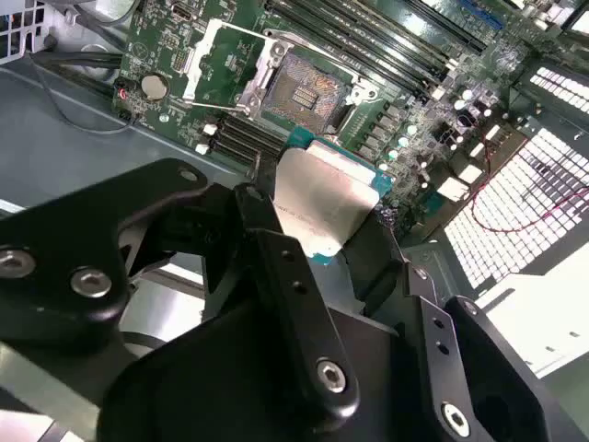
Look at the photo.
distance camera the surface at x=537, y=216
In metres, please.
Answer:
0.245 m
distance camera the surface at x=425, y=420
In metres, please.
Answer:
0.065 m
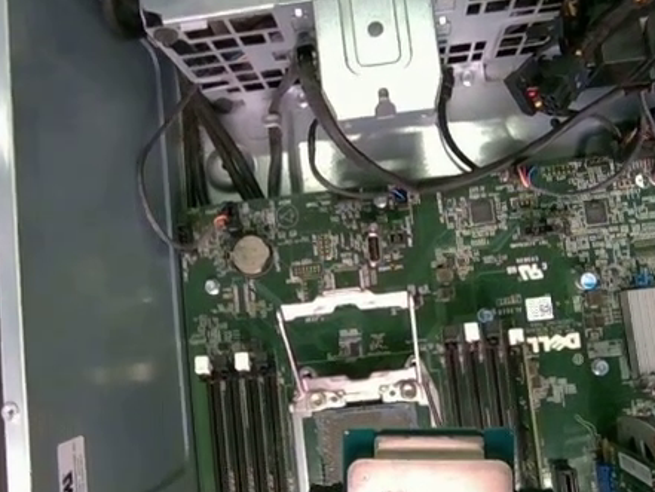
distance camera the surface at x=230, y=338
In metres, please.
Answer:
0.314 m
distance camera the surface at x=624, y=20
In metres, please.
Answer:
0.227 m
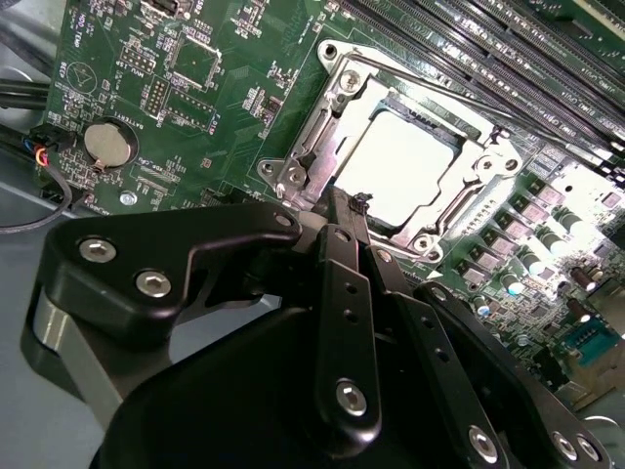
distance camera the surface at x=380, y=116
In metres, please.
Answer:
0.155 m
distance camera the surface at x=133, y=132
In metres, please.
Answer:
0.169 m
